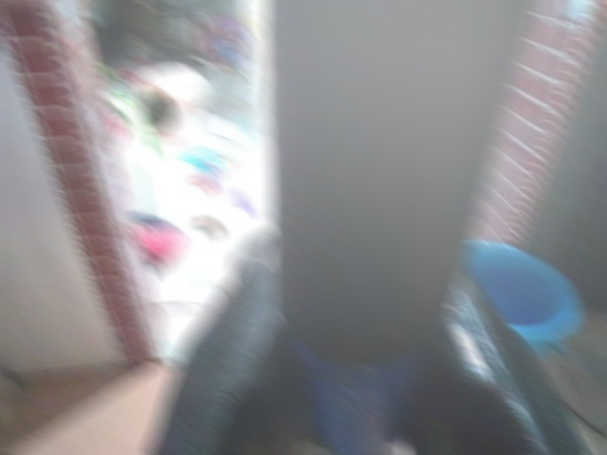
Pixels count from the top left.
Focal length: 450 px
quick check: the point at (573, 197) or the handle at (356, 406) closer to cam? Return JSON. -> {"answer": "handle at (356, 406)"}
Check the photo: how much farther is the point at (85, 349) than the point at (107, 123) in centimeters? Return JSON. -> {"answer_cm": 13.6}
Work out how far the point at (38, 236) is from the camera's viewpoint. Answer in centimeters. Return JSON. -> {"answer_cm": 79.9}
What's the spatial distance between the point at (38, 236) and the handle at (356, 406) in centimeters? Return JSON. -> {"answer_cm": 87.8}
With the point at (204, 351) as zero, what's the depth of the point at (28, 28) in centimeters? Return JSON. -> {"answer_cm": 55.1}
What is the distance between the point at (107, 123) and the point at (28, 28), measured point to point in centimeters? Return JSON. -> {"answer_cm": 22.1}
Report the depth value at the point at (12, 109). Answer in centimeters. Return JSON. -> {"answer_cm": 67.0}
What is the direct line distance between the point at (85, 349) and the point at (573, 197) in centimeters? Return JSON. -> {"answer_cm": 107.3}
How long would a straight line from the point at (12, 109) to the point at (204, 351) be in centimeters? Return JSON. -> {"answer_cm": 76.4}
